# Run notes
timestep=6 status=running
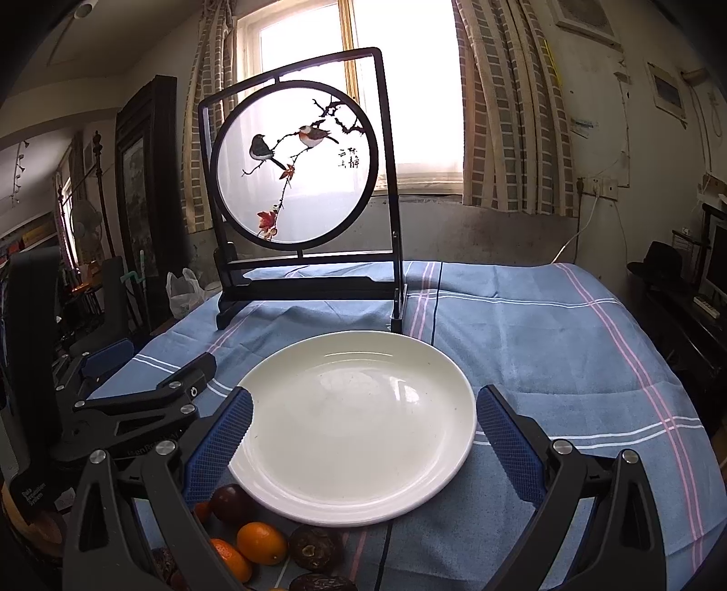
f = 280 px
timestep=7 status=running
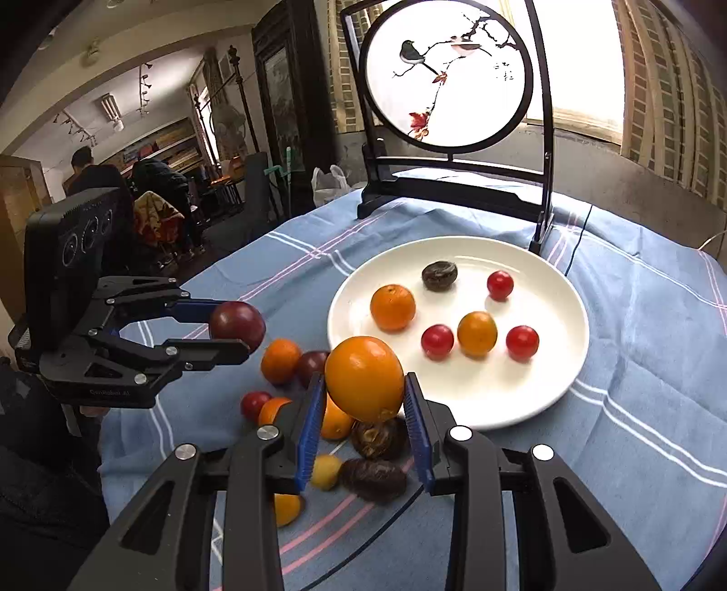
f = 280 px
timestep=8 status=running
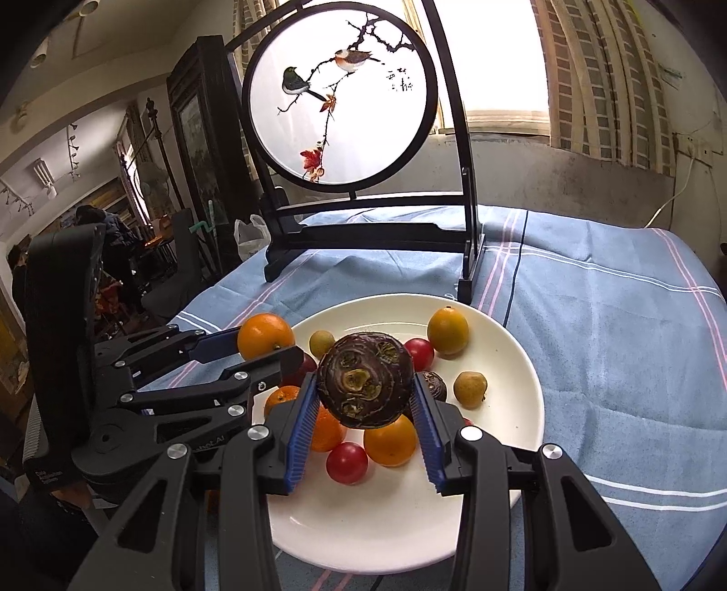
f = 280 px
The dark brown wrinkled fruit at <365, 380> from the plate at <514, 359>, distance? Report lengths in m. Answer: 0.152 meters
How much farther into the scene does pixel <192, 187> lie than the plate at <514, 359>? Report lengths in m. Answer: 1.327 meters
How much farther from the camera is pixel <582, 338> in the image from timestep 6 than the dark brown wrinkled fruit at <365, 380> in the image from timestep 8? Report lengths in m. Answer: 0.227 meters
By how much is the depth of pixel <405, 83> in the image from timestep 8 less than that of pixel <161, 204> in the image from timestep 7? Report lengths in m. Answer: 1.800 meters
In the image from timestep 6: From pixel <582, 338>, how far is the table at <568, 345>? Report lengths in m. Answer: 0.036 meters
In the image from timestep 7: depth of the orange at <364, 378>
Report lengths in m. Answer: 0.108 meters
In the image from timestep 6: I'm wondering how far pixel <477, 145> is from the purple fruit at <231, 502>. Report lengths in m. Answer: 1.052 meters
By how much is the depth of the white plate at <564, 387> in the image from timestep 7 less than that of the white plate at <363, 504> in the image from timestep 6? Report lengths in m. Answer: 0.024 meters
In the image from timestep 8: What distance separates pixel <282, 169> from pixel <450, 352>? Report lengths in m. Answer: 0.366 meters
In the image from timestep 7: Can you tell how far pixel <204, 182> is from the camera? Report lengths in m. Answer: 3.293 meters
